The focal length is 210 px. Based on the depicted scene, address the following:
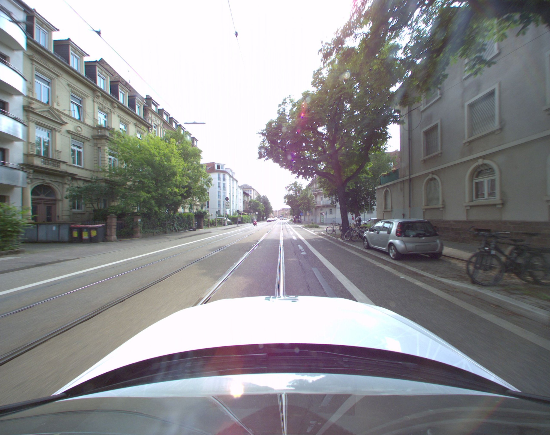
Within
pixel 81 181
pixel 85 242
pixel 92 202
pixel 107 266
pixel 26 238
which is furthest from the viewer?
pixel 81 181

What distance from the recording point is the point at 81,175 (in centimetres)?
1807

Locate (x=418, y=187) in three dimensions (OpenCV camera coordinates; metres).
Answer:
(9.41, -1.95, 13.47)

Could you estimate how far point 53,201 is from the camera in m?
16.0

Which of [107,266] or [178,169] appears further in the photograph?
[178,169]

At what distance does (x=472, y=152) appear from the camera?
9.55 m

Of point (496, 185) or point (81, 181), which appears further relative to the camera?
point (81, 181)

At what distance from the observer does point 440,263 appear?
6.56 meters

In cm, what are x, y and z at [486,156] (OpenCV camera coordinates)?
(922, -261, 887)

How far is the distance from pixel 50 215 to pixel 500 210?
27757 mm

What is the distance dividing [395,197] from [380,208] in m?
2.65

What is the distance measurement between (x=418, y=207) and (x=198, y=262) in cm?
1374

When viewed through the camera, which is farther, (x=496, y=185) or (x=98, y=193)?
(x=98, y=193)

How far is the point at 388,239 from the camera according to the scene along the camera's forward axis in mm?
7964

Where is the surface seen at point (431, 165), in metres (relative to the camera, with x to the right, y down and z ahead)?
(9.33, -3.06, 12.22)

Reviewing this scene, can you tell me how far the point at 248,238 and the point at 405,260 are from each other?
35.6 feet

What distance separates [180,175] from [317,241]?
13728 mm

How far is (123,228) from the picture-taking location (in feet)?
53.6

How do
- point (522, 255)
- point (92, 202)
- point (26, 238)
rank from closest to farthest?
point (522, 255), point (26, 238), point (92, 202)

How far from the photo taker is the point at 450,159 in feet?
35.5

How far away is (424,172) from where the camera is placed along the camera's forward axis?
12687mm

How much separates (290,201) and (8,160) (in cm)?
5089

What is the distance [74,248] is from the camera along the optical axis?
11.0m
